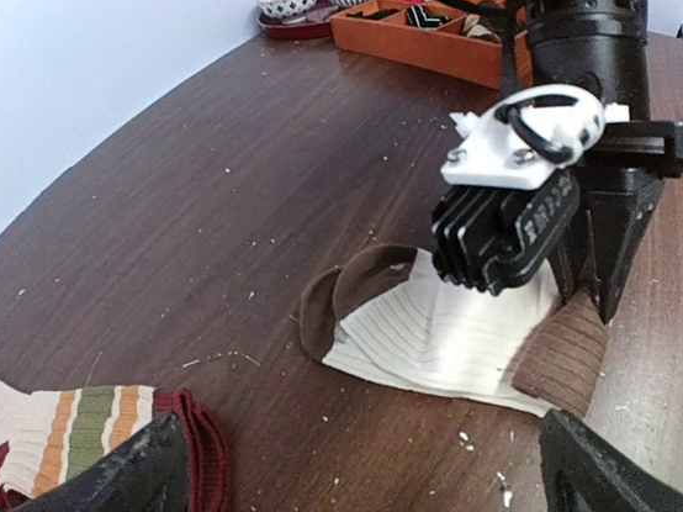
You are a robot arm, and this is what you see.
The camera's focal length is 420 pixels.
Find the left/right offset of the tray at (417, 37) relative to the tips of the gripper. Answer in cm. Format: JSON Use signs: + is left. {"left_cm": -5.7}
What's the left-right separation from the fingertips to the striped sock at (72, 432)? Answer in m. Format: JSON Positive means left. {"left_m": 0.184}
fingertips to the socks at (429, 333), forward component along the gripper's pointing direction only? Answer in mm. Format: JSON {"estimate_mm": 115}
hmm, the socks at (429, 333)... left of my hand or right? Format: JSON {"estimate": "right"}
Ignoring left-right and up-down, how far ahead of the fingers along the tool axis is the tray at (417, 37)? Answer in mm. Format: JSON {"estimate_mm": 421}
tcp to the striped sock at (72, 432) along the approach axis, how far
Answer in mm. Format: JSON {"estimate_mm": 58}
